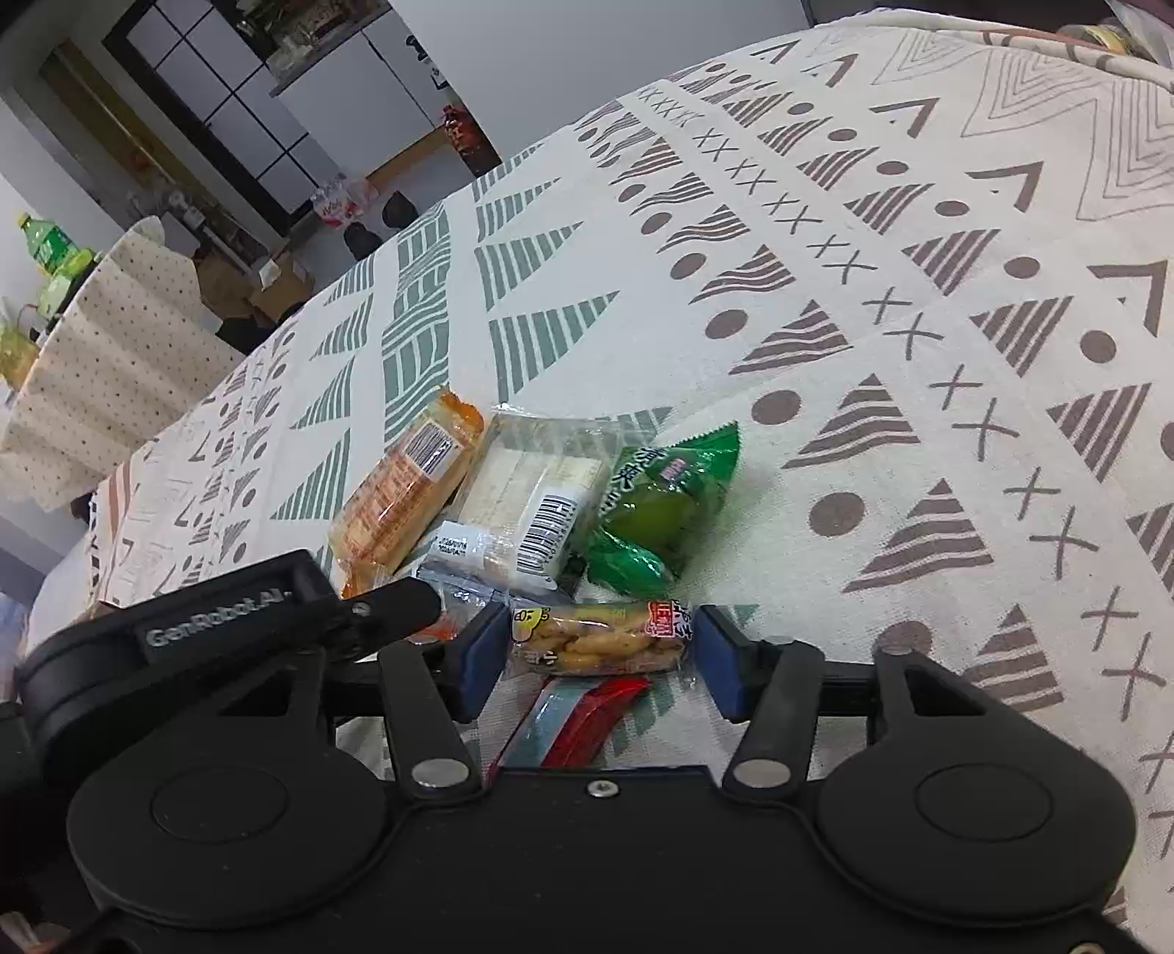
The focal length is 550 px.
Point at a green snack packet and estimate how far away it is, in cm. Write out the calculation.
Position in the image: (662, 498)
Endpoints: (630, 594), (684, 442)
Size in pixels = sqrt((684 - 630)**2 + (594 - 442)**2) = 161 px
Real size ~ 4.5 cm
Depth = focal length * real size / size in pixels = 550 * 4.5 / 161 = 15.4 cm
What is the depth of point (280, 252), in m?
2.406
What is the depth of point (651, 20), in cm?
93.8
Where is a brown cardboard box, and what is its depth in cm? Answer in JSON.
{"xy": [291, 289], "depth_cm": 164.2}
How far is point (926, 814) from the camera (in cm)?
4.3
